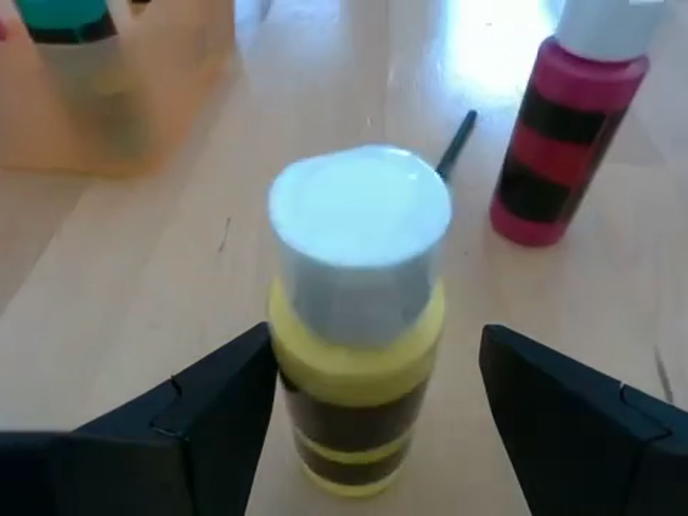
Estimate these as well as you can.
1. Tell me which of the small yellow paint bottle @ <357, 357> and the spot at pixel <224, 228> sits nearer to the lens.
the small yellow paint bottle @ <357, 357>
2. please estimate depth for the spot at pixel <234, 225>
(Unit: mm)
205 millimetres
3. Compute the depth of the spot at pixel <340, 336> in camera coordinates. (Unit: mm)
74 millimetres
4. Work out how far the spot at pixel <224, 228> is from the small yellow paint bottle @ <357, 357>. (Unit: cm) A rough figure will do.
14 centimetres
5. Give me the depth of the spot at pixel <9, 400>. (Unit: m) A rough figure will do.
0.15 metres
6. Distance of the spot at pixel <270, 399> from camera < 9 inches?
yes
